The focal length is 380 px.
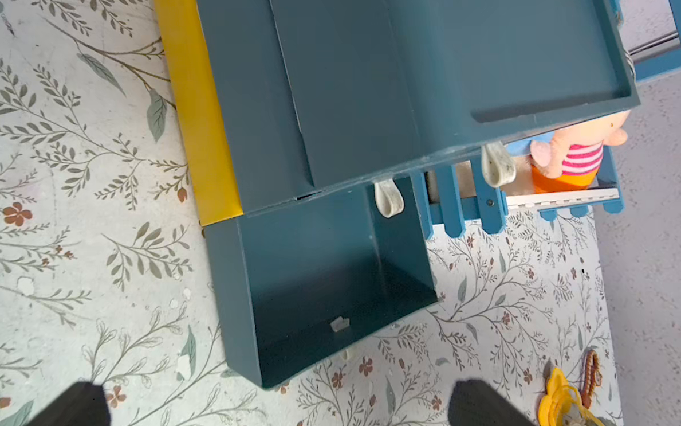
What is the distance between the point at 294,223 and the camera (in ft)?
1.11

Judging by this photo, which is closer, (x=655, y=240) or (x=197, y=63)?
(x=197, y=63)

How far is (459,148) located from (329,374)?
274 millimetres

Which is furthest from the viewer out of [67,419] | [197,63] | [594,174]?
[594,174]

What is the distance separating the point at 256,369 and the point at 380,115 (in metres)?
0.18

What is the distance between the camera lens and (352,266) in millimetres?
377

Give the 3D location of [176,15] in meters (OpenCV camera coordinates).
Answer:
(-0.117, -0.132, 0.252)

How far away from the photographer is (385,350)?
1.288 feet

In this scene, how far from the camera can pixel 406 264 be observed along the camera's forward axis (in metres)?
0.39

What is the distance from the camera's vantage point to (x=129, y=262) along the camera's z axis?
0.26 m

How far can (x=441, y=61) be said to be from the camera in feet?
0.42

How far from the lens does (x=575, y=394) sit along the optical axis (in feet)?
1.90

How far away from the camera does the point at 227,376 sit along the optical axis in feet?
0.96

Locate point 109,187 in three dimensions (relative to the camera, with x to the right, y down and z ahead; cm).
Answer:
(-16.4, -1.7, 25.2)

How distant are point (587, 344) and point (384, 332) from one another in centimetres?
45.1

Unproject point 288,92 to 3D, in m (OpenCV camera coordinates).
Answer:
(-0.025, -0.053, 0.175)

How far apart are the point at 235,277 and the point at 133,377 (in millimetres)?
92

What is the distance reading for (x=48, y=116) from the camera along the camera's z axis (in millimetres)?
231

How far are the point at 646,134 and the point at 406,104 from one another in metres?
0.83

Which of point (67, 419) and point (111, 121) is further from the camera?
point (111, 121)

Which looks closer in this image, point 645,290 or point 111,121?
point 111,121

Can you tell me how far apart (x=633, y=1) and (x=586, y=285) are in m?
0.43

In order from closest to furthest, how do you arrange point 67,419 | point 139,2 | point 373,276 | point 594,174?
point 67,419 < point 139,2 < point 373,276 < point 594,174
